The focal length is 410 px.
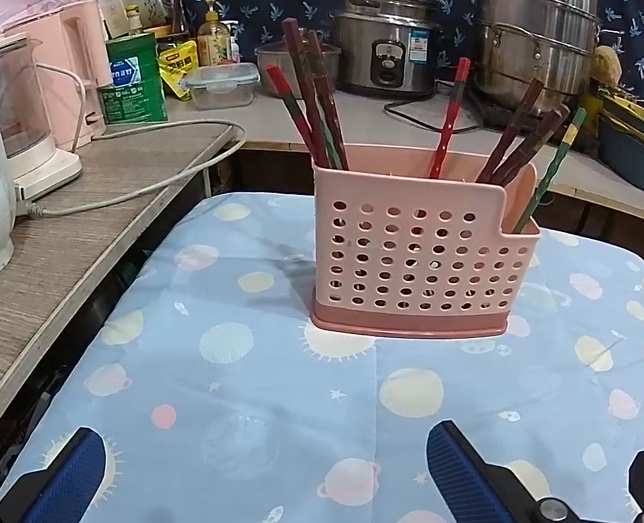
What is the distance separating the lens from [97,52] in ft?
1.60

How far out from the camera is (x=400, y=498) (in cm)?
22.7

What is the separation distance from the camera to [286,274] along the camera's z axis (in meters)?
0.41

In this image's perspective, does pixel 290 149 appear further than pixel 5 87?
Yes

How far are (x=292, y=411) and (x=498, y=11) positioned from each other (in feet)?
2.64

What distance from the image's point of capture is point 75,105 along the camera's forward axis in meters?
0.53

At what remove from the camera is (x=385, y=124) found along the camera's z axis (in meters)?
0.71

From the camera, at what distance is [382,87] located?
0.83 meters

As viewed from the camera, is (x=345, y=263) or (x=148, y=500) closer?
(x=148, y=500)

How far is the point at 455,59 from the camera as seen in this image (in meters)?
1.04

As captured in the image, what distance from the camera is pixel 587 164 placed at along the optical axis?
689 mm

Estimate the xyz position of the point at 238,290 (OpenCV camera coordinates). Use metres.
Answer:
(-0.080, 0.027, 0.383)

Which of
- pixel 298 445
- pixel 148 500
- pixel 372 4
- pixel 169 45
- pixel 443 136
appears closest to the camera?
pixel 148 500

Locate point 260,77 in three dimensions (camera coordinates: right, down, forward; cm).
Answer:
(-12.0, -40.5, 82.4)

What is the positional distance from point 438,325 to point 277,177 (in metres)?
0.42

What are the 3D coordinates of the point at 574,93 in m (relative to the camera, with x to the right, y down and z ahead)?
(0.534, -0.359, 0.681)

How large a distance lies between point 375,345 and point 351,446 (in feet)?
0.32

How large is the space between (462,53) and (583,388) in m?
1.02

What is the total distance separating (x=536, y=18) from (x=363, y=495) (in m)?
0.82

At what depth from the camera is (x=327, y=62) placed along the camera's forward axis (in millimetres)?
798

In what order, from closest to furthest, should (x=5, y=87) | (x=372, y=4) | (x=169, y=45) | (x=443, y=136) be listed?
(x=443, y=136), (x=5, y=87), (x=372, y=4), (x=169, y=45)

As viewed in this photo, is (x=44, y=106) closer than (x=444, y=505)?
No

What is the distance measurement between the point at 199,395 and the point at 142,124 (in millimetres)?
532
